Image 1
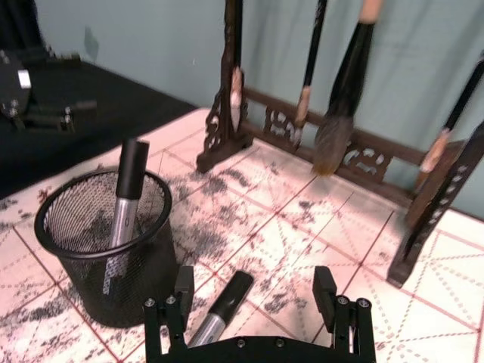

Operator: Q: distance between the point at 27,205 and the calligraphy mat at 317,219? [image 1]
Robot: Around 12.9in.
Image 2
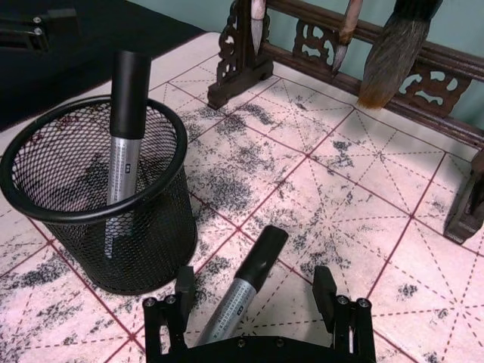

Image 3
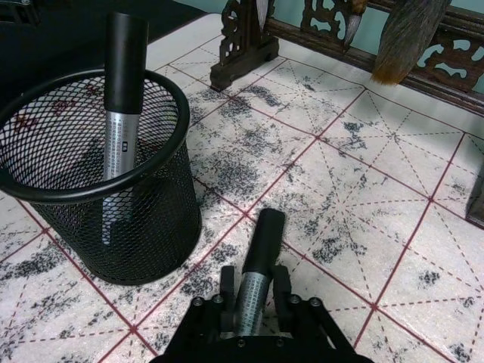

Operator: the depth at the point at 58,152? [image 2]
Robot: Around 7.2in.
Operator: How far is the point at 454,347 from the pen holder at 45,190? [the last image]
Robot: Around 8.5in.
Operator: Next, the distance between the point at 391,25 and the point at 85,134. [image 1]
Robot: Around 17.1in.
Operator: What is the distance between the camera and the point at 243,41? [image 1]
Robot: Around 17.0in.
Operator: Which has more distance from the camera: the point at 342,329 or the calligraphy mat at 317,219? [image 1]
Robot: The calligraphy mat at 317,219.
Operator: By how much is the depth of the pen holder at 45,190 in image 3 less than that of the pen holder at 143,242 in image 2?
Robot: 2.0in.
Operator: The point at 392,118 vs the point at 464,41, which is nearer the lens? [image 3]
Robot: The point at 464,41.
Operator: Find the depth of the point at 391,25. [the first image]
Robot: Around 12.2in.
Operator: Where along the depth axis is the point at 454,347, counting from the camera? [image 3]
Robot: Around 6.4in.
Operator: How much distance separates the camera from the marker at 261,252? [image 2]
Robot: Around 7.8in.
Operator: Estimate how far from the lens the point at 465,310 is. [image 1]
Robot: Around 9.9in.
